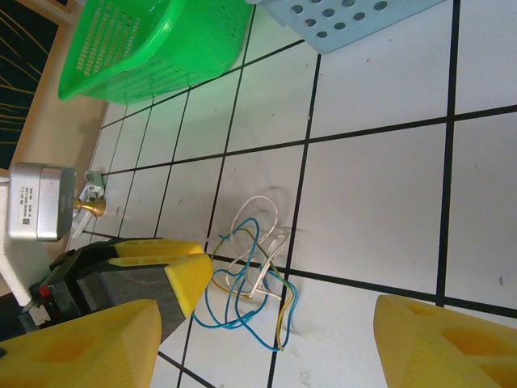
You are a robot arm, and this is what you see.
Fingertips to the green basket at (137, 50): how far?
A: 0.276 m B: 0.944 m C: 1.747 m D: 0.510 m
A: 0.276 m
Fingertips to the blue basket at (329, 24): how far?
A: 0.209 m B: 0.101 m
A: 0.209 m
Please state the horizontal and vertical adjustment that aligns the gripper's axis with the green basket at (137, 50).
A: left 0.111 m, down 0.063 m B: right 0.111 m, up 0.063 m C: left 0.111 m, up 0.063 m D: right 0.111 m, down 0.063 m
C: left 0.111 m, up 0.063 m
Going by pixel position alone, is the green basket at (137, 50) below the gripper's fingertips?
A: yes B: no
B: no
